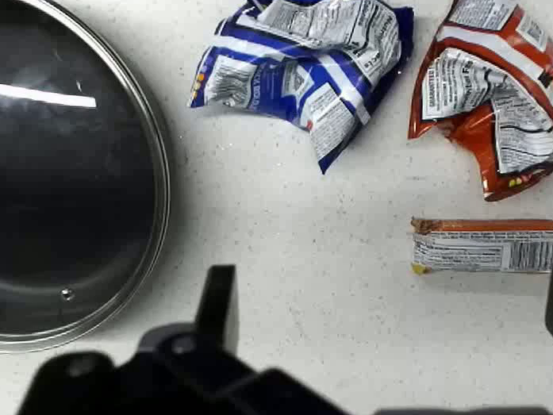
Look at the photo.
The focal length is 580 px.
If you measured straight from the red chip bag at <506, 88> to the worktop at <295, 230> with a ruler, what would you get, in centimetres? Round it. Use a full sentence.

The worktop at <295, 230> lies at a distance from the red chip bag at <506, 88> of about 19 centimetres.

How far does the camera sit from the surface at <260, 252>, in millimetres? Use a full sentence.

The depth of the surface at <260, 252> is 485 millimetres.

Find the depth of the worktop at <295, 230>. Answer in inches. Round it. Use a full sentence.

The distance from the camera to the worktop at <295, 230> is 19 inches.

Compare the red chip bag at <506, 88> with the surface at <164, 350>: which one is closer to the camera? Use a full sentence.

In the comparison between the red chip bag at <506, 88> and the surface at <164, 350>, the closer to the camera is the surface at <164, 350>.

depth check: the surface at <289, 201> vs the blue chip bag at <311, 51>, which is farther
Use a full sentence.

In this photo, of the surface at <289, 201> and the blue chip bag at <311, 51>, the more distant one is the surface at <289, 201>.

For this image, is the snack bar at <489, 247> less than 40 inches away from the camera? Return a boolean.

True

